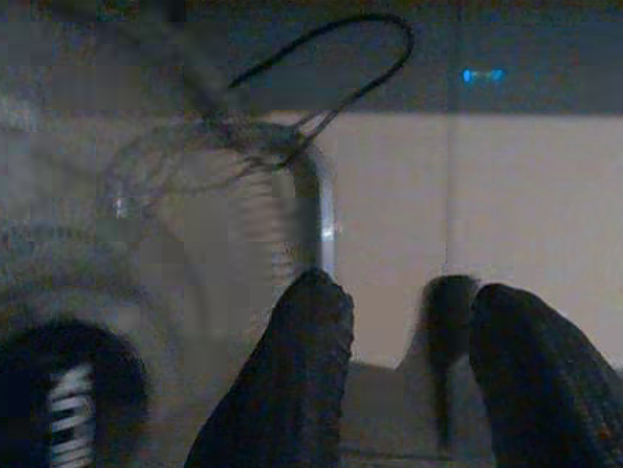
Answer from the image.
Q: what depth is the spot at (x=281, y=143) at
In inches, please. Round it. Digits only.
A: 24
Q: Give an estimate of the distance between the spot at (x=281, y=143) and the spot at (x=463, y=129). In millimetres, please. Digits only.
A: 199
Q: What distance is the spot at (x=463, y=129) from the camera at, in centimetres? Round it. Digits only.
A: 60
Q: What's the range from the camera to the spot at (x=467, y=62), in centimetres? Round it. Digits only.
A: 60
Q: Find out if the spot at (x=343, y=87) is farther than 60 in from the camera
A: No.
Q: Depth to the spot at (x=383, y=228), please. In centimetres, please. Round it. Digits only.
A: 61
